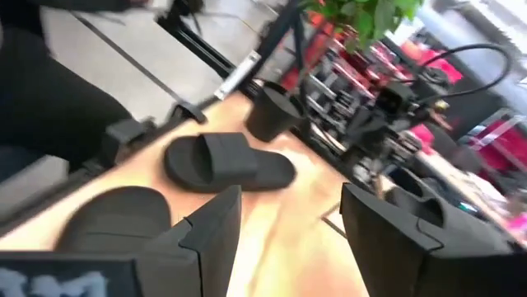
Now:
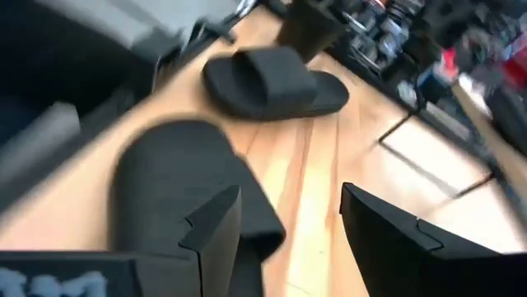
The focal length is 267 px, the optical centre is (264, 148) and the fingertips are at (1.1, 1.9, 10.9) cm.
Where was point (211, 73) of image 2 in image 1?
[170, 151]
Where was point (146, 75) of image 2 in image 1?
[113, 151]
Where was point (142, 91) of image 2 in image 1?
[108, 163]
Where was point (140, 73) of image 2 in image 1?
[109, 148]
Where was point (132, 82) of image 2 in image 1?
[102, 155]
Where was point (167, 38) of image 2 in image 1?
[137, 124]
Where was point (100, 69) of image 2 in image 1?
[81, 143]
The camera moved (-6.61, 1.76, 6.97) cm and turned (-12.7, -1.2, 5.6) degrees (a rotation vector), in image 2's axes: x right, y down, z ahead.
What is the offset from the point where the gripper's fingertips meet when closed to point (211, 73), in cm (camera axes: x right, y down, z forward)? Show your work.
Same point in image 1: (170, 151)
Lens distortion: small
Without the rotation = (170, 151) rotated by (12.7, 1.2, -5.6) degrees = (172, 100)
Disparity in x = 172 − 211 = -39 px
Pixels from centre = 172 − 264 = -92 px
Depth = (focal length × move right − pixels from centre × move ahead) / disparity = (267 × (-6.61) − (-92) × 6.97) / (-39) = (-1764.87 − (-641.24)) / (-39) = -1123.63 / (-39) = 28.8 cm
Right of the camera = (x − centre x) × depth / focal length = (211 − 264) × 28.8 / 267 = -5.7 cm
Down from the camera = (y − centre y) × depth / focal length = (73 − 148) × 28.8 / 267 = -8.1 cm
Offset = (right, down, depth) − fingertips = (-5.7, -8.1, 28.8) − (1.1, 1.9, 10.9) = (-6.8, -10.0, 17.9) cm
Between the fingers? no
